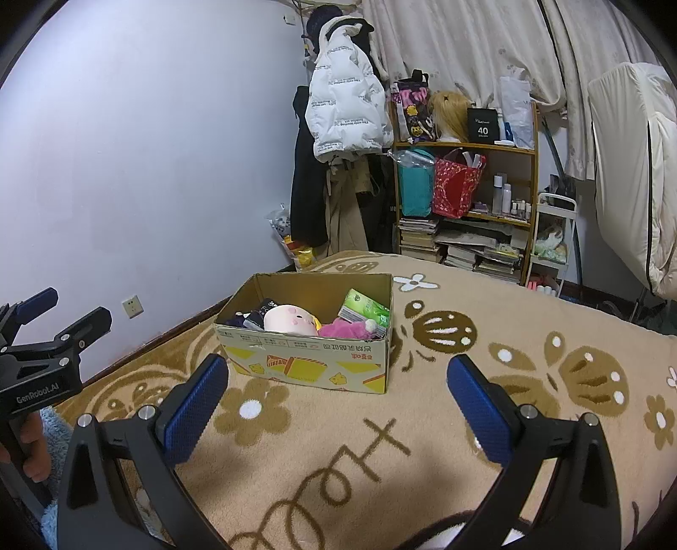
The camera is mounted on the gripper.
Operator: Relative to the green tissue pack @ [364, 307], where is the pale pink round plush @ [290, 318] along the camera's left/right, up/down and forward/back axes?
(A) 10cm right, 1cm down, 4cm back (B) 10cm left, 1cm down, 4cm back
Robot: B
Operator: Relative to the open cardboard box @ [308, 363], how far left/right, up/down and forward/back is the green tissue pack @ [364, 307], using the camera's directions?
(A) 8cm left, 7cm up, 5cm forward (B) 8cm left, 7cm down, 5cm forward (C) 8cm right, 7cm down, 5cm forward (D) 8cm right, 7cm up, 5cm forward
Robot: D
